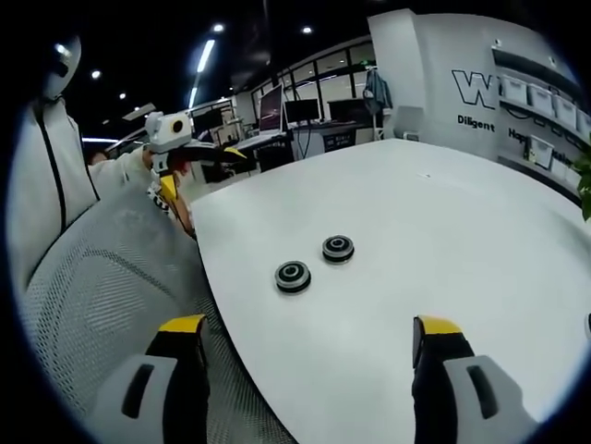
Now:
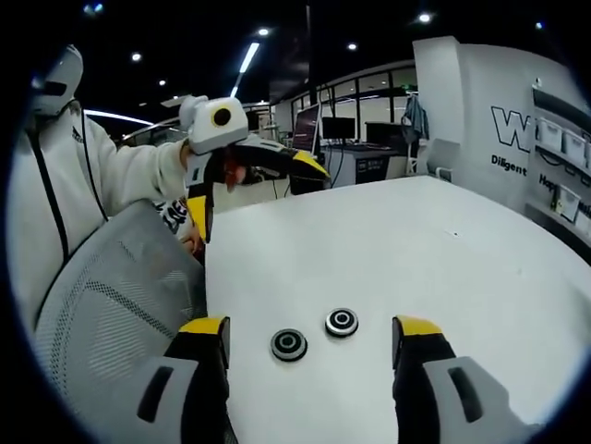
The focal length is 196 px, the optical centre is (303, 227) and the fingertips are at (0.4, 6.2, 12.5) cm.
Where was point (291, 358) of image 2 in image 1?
[296, 287]
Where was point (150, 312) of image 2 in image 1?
[148, 269]
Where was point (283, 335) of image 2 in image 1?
[285, 267]
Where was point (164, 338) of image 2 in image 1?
[162, 293]
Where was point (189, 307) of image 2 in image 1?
[186, 265]
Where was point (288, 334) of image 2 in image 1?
[290, 265]
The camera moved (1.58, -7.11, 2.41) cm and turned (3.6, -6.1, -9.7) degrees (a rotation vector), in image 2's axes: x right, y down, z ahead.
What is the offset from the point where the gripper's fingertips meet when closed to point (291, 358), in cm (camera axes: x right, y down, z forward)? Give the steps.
In image 1: (296, 287)
Lens distortion: too large to triangulate
Depth ≈ 18.9 cm
Right of the camera ≈ -1.4 cm
Down from the camera ≈ 15.0 cm
Offset = (right, down, depth) - fingertips = (-1.4, 15.0, 18.9) - (0.4, 6.2, 12.5) = (-1.8, 8.8, 6.4) cm
Is that point where the fingertips would close? no
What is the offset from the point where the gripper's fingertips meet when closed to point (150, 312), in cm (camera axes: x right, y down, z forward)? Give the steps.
In image 1: (148, 269)
Lens distortion: too large to triangulate
Depth ≈ 17.3 cm
Right of the camera ≈ -19.2 cm
Down from the camera ≈ 10.6 cm
Offset = (right, down, depth) - fingertips = (-19.2, 10.6, 17.3) - (0.4, 6.2, 12.5) = (-19.6, 4.4, 4.8) cm
Is that point where the fingertips would close? no
